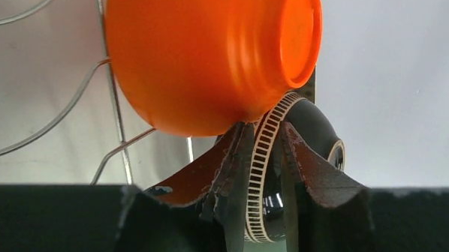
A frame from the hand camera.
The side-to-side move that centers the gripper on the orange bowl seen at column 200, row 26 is 2.4 centimeters to the left.
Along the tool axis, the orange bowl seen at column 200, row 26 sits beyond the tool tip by 1.5 centimeters.
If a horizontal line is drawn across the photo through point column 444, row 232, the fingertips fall above it.
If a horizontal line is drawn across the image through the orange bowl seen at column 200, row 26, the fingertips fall below it.
